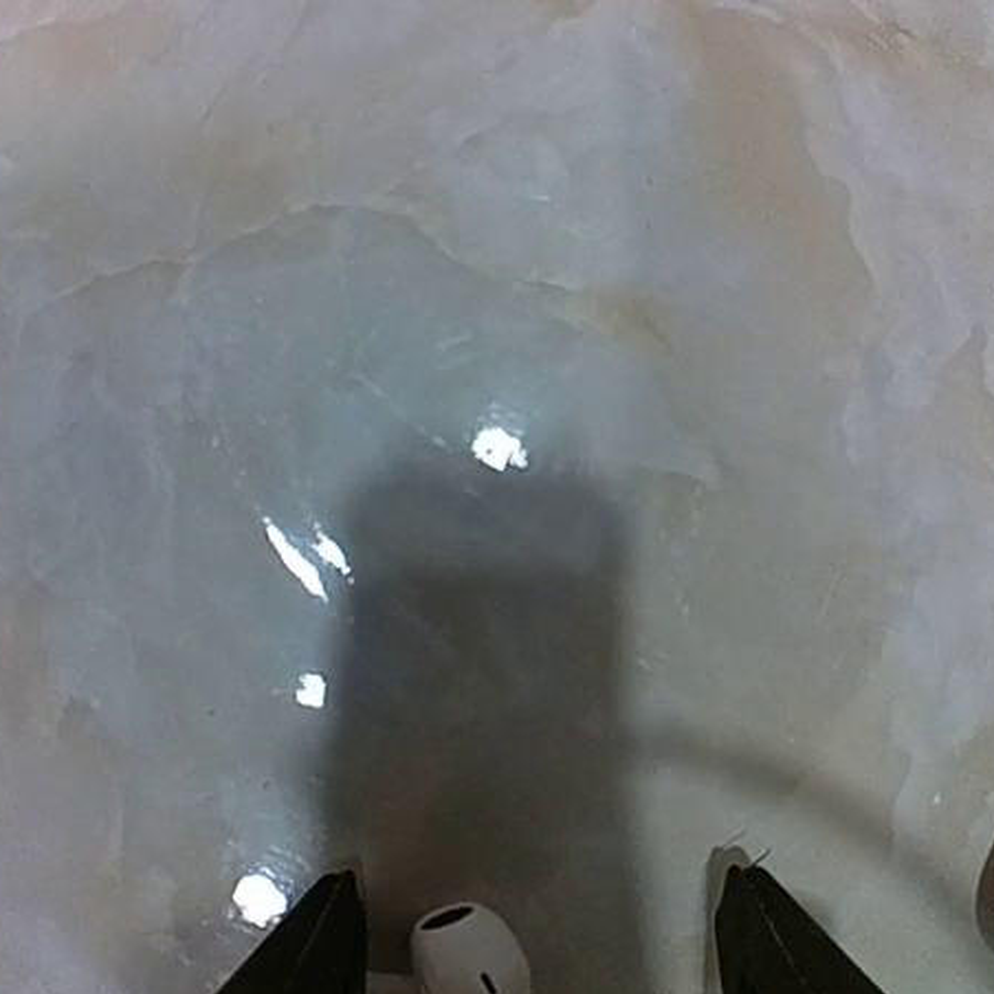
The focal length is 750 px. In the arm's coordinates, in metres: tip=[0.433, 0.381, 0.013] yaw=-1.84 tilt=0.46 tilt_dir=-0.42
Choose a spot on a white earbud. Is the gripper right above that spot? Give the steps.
White earbud: pixel (469, 984)
Going straight down, the gripper lands at: (539, 899)
Error right in the picture ≈ -0.010 m
Error up in the picture ≈ -0.008 m
Picture right, in the arm's axes = (cos(yaw), sin(yaw)) = (cos(-1.84), sin(-1.84)) = (-0.266, -0.964)
Picture up, in the arm's axes = (-sin(yaw), cos(yaw)) = (0.964, -0.266)
Move = error right × picture right + error up × picture up = -0.010 × (-0.266, -0.964) + (-0.008) × (0.964, -0.266) = (-0.005, 0.012) m
Goal = tip + move = (0.433, 0.381) + (-0.005, 0.012) = (0.428, 0.393) m
Distance to move = √((-0.005)² + 0.012²) = 0.013 m
Lined up (within 0.02 m)? 0.013 < 0.02, so yes
